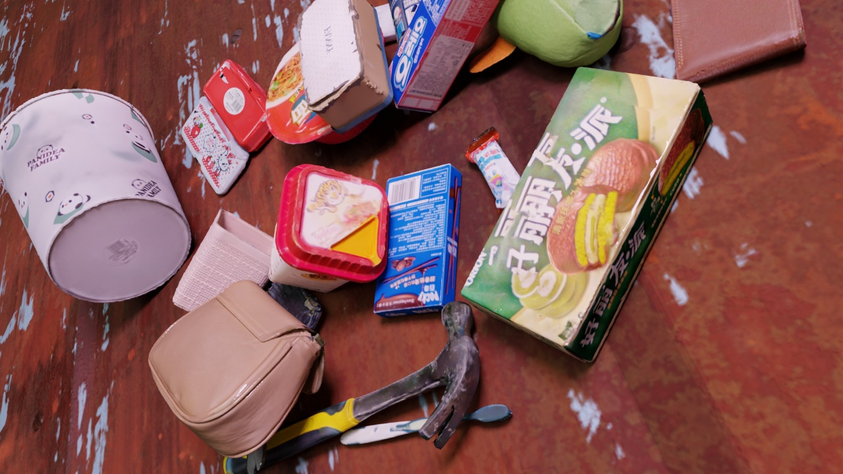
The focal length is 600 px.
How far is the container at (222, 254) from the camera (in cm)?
73.4
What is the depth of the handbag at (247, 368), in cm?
62.2
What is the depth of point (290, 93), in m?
0.750
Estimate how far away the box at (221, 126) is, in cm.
92.9
